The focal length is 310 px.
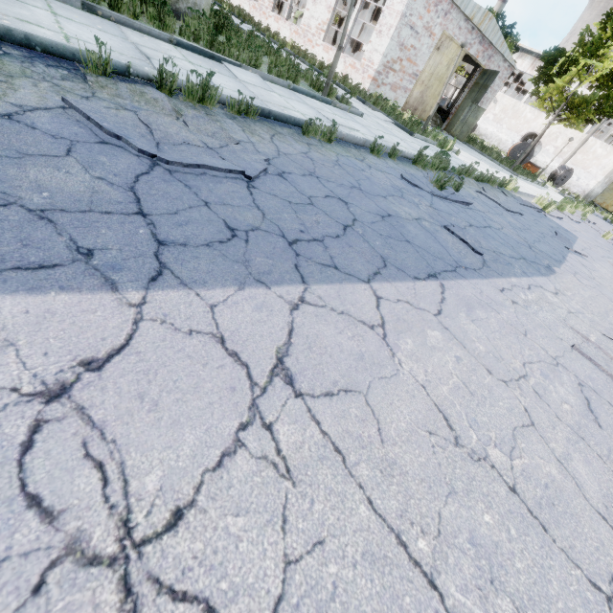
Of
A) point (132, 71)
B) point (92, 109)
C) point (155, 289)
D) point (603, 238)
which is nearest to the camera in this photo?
point (155, 289)

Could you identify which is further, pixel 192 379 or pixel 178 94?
pixel 178 94

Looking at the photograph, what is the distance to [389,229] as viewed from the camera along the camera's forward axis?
12.3 feet

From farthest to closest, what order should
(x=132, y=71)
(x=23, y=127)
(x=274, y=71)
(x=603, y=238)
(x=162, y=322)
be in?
(x=603, y=238) → (x=274, y=71) → (x=132, y=71) → (x=23, y=127) → (x=162, y=322)

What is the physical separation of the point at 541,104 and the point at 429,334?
3054 cm

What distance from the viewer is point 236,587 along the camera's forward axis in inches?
38.0

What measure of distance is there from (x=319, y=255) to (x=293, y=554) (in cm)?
204

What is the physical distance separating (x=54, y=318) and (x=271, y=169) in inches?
114

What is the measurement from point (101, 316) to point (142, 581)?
104 cm

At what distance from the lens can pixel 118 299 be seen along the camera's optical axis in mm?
1530

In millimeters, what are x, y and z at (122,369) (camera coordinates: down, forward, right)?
(266, 1298, -781)

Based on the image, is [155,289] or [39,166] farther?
[39,166]

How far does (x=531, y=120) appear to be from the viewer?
37.8 meters

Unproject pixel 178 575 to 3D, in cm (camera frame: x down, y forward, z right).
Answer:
(82, 93, -39)

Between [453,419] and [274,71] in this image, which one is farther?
[274,71]

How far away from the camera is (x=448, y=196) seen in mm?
6613

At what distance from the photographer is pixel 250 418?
1373 mm

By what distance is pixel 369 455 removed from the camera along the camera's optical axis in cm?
148

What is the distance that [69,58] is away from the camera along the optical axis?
3426mm

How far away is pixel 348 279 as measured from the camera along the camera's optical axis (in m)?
2.55

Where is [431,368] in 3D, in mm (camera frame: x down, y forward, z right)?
(434, 2154, 879)

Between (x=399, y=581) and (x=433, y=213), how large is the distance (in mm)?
5084

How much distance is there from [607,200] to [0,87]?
55907 mm
